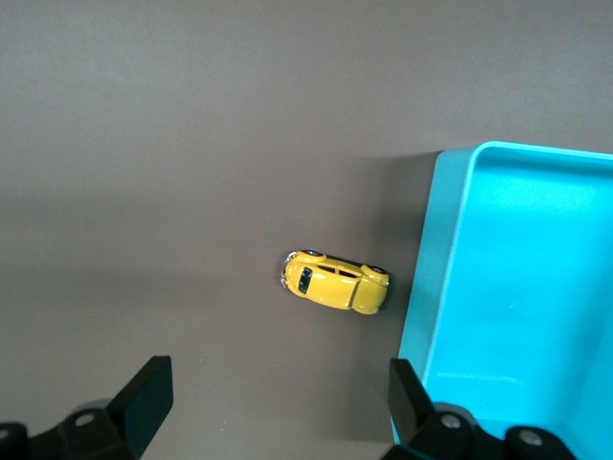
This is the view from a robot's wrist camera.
The camera is separated from the point at (343, 413) by forty-three centimetres.
The z-distance from the camera to the point at (144, 437) is twelve centimetres.
In this photo, of the point at (441, 254) and the point at (330, 265), the more distant one is the point at (330, 265).
The camera's distance to the point at (251, 107) comes out to thirty-four centimetres.
The point at (330, 265) and the point at (144, 437) are twenty-five centimetres apart.
The Euclidean distance from the point at (479, 255) to the point at (343, 413) measures twenty-four centimetres.
The vector from the point at (441, 254) to the point at (536, 307) has a length of eighteen centimetres.
